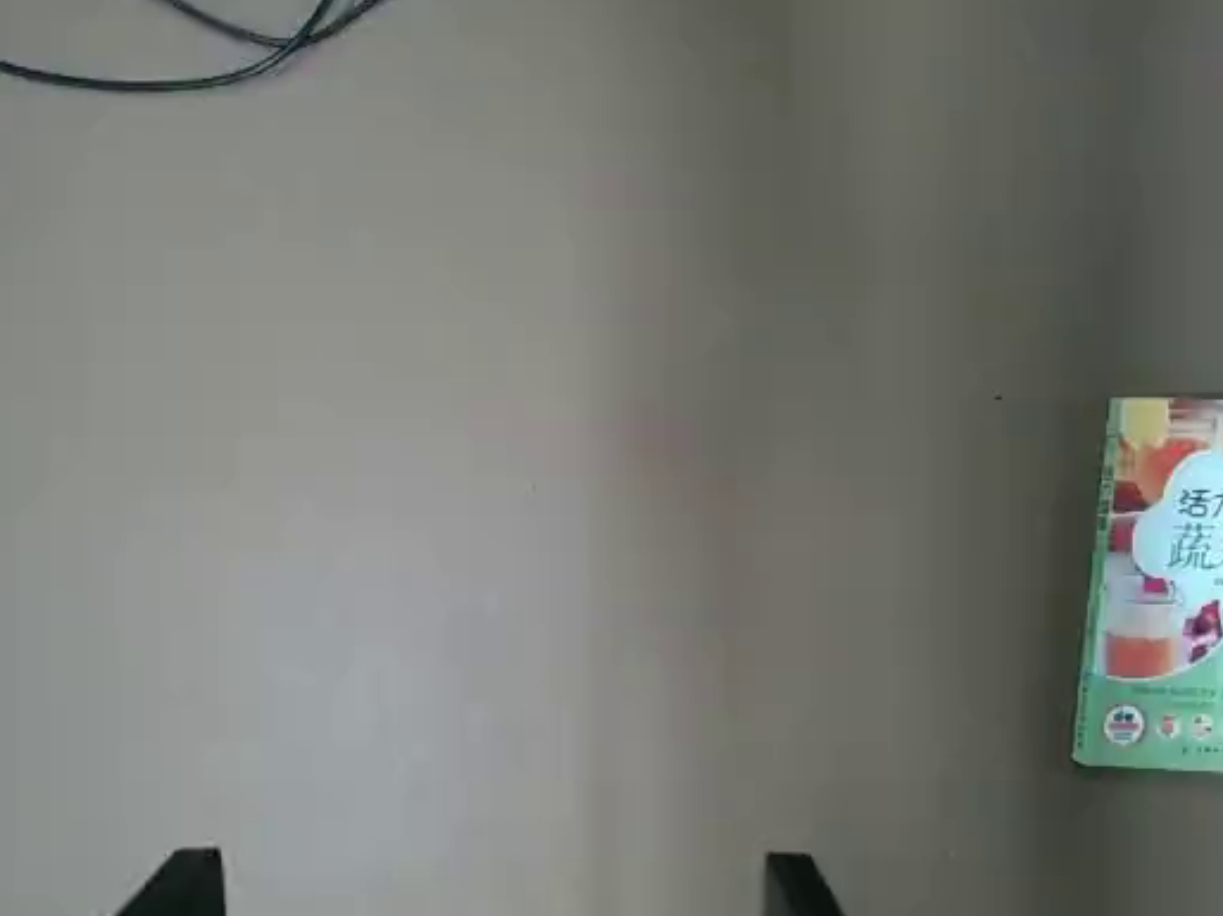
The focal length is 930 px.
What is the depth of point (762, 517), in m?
0.591
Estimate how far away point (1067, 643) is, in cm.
60.4
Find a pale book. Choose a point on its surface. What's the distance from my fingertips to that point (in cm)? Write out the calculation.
Where the fingertips would meet: pixel (500, 864), depth ~ 15.6 cm
Pale book: pixel (1205, 576), depth ~ 58.8 cm
Ahead = object depth - fingertip depth = 58.8 - 15.6 = 43.2 cm
Right of the fingertips ~ 43.0 cm
Down from the fingertips ~ -4.3 cm
Straight-line distance = sqrt(ahead**2 + right**2 + down**2) = sqrt(43.2**2 + 43.0**2 + (-4.3)**2) = 61.1 cm
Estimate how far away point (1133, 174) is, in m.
0.567
